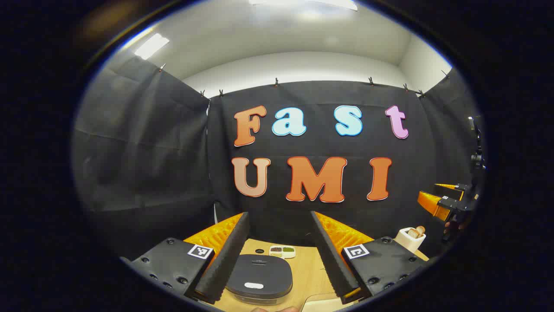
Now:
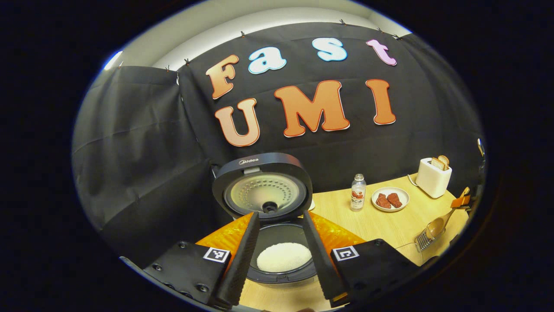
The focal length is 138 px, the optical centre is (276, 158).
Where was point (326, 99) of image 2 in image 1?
[330, 175]
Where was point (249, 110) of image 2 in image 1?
[262, 168]
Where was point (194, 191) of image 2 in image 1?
[192, 218]
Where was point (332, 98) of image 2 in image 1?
[335, 175]
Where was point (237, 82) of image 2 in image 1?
[259, 137]
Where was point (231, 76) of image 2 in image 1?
[255, 129]
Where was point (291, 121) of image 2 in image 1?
[295, 188]
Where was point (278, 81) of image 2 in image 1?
[294, 148]
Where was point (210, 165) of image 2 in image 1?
[214, 200]
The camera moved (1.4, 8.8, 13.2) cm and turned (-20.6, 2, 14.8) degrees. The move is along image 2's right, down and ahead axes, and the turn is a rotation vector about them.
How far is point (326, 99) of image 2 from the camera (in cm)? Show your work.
Match in image 1: (330, 175)
Lens distortion: too large to triangulate
Depth by eye ≈ 60.1 cm
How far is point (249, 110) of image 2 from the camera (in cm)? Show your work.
Match in image 1: (262, 168)
Lens distortion: too large to triangulate
Depth by eye ≈ 74.6 cm
